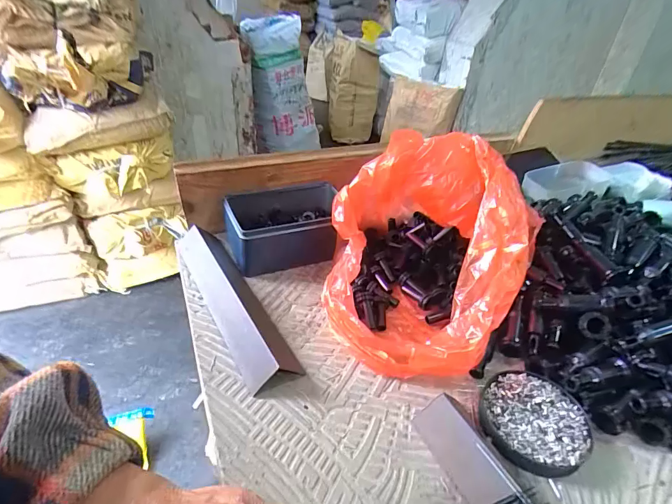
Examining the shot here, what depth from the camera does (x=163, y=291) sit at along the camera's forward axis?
168.4 cm

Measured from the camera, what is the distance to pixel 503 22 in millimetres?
2306

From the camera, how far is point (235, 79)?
2.024 meters

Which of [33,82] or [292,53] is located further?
[292,53]

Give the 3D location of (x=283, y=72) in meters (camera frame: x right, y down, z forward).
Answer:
(-0.308, -1.044, 2.266)

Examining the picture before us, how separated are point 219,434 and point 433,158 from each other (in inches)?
12.15

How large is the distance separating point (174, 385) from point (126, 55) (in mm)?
1092

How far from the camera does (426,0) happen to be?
229.6cm

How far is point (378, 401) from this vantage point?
0.332 m

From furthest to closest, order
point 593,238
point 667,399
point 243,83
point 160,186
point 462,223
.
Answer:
point 243,83 → point 160,186 → point 593,238 → point 462,223 → point 667,399

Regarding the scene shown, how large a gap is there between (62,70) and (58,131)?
216 millimetres

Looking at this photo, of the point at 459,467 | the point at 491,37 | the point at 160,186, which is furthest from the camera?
the point at 491,37

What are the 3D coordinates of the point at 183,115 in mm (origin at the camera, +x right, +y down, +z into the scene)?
(-824, -739, 2105)

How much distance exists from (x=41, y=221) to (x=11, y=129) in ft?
1.040

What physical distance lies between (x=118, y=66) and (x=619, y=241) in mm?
1460

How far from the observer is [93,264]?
1.570 m

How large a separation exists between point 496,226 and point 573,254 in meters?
0.124

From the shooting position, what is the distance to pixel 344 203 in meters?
0.416

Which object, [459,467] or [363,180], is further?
[363,180]

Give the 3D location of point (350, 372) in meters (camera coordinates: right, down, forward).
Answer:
(0.013, 0.110, 0.354)

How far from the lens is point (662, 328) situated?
1.139ft

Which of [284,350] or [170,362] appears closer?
[284,350]

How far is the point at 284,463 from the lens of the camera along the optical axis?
0.285 meters
